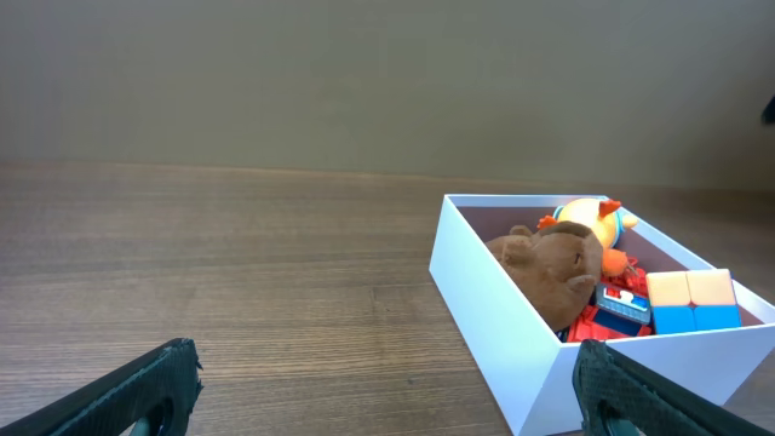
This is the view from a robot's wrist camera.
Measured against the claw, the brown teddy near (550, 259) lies right.
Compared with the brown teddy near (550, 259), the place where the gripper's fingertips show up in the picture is lower.
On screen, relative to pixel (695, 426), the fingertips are higher.
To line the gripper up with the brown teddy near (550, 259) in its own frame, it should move 13 centimetres to the right and 9 centimetres down.
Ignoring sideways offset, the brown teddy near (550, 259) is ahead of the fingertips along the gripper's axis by 19 centimetres.
